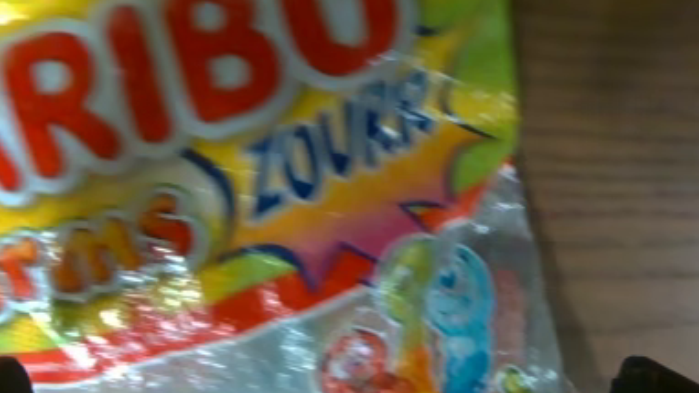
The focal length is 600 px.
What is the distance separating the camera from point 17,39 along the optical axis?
90 mm

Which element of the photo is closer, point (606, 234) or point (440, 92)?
point (440, 92)

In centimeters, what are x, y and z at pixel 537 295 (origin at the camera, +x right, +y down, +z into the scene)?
(4.1, 2.2, 13.4)

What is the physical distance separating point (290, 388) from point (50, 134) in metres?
0.06

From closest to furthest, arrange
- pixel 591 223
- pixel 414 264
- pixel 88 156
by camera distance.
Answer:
pixel 88 156 < pixel 414 264 < pixel 591 223

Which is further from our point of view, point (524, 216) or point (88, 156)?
point (524, 216)

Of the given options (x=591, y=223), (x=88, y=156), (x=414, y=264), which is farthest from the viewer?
(x=591, y=223)

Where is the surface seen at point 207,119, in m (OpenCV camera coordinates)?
(-0.023, -0.012, 0.094)

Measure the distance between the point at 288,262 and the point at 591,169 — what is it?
7.4 centimetres

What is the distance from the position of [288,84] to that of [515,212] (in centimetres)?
6.0

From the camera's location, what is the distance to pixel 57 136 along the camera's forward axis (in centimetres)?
9.3

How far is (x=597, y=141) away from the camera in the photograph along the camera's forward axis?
0.433 feet

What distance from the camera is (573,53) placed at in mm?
122

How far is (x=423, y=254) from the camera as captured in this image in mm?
115

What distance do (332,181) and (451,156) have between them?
0.079 feet

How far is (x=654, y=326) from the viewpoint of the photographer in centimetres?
16.0

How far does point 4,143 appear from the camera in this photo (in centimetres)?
9.4

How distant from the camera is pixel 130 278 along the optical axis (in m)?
0.10

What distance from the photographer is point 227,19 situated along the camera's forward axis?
0.09 metres

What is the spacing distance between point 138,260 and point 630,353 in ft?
0.43

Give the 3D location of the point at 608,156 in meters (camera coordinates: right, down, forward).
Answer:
(0.057, -0.009, 0.134)

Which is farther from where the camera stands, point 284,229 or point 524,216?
point 524,216

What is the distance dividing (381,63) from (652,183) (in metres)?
0.08
